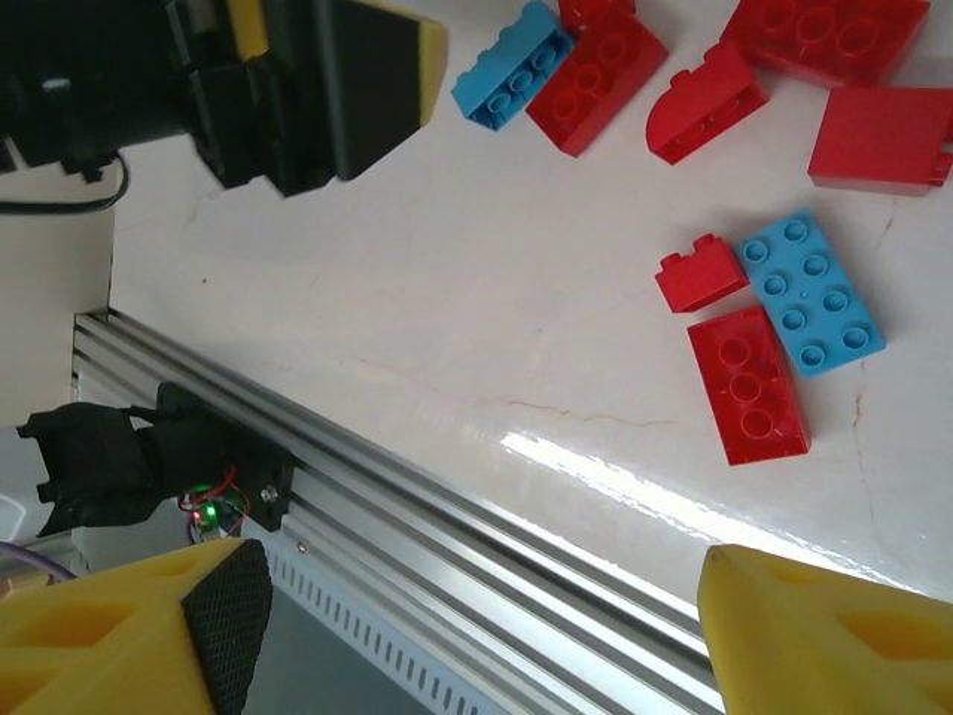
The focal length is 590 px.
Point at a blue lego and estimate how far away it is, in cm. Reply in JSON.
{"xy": [812, 291], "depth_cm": 23.3}
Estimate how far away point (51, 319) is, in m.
0.666
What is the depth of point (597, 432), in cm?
31.3
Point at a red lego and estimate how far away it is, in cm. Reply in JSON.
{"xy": [748, 385], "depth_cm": 24.9}
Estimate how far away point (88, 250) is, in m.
0.677
